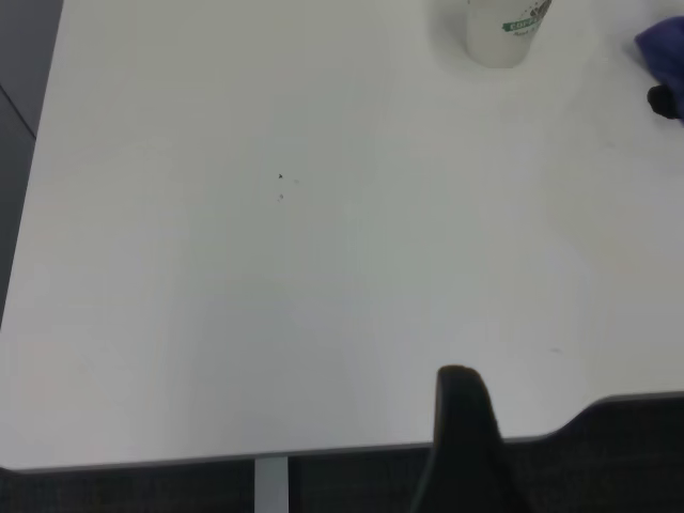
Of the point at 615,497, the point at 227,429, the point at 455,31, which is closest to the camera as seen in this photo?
the point at 227,429

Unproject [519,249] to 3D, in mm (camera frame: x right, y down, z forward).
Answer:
(140, -12, 537)

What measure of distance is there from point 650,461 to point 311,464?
69.6 centimetres

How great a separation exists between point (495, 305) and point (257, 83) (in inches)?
12.20

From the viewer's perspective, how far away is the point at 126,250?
549 millimetres

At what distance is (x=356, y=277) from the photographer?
0.53 metres

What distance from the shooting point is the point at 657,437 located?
1.38 meters

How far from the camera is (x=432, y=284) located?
0.53m

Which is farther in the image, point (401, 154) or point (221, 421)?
point (401, 154)

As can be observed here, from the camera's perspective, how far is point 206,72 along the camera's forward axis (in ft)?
2.09

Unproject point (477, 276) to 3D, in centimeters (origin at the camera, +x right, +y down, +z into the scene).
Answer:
(10.3, 1.0, 52.7)

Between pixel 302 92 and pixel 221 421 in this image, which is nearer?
pixel 221 421

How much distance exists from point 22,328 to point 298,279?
21.9 cm

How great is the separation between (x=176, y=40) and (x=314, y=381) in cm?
38.1

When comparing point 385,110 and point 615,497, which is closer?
point 385,110

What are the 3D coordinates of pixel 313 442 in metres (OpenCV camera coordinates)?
(-0.026, 0.129, 0.472)

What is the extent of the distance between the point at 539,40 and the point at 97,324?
48.1 cm

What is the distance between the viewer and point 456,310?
1.687ft

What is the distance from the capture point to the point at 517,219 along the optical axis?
55.0 cm

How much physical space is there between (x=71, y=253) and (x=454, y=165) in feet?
1.10

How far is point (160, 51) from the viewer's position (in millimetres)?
650

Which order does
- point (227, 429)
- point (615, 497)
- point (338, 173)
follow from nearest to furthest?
1. point (227, 429)
2. point (338, 173)
3. point (615, 497)

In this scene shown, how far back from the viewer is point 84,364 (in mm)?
504
